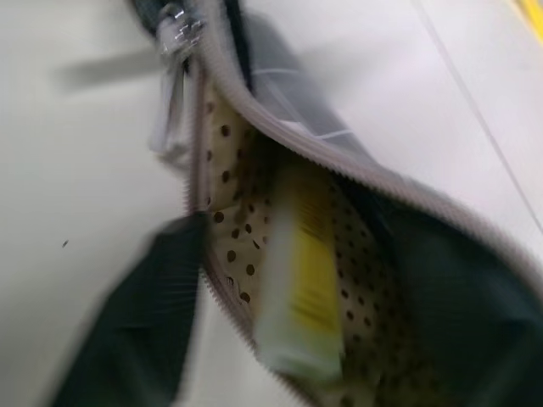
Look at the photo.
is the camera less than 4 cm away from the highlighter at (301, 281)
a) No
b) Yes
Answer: a
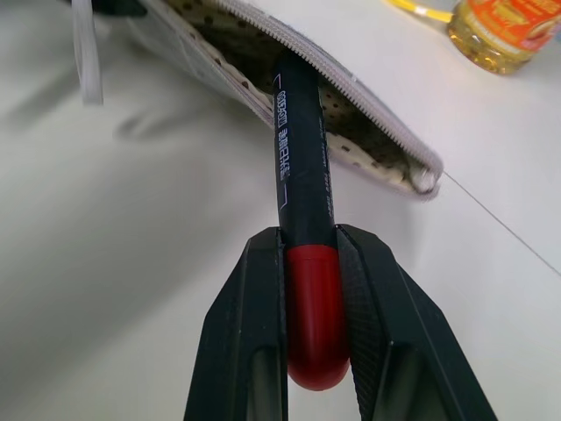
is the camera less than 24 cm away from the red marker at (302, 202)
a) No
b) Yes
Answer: b
